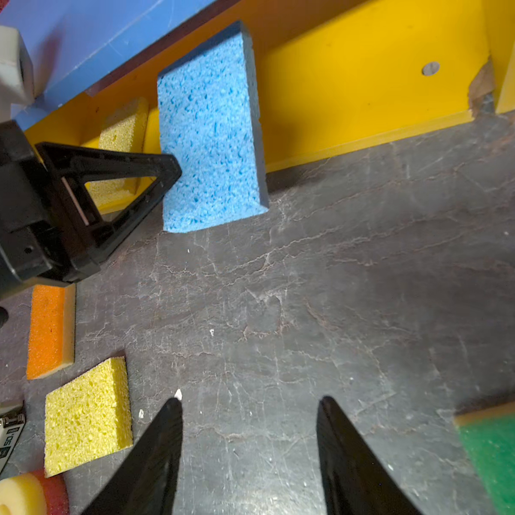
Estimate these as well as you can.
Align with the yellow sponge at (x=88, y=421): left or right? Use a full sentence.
To center on the yellow sponge at (x=88, y=421), the arm must translate left.
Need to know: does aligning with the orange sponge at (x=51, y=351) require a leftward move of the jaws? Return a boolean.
True
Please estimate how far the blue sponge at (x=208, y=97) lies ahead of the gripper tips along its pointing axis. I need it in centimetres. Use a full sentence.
The approach depth from the fingertips to the blue sponge at (x=208, y=97) is about 14.3cm.
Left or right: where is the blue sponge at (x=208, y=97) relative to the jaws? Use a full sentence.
Relative to the end effector, the blue sponge at (x=208, y=97) falls on the left.
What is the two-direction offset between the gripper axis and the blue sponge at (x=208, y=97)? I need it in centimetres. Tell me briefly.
You'd move 2.4cm to the left and 8.8cm up.
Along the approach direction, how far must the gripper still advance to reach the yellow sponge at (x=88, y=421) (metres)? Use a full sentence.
In the pointing direction, the distance still to close between the jaws and the yellow sponge at (x=88, y=421) is 0.118m.
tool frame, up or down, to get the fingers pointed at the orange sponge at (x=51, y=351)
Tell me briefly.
The gripper should go down.
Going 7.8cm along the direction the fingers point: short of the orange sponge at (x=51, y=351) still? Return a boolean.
True
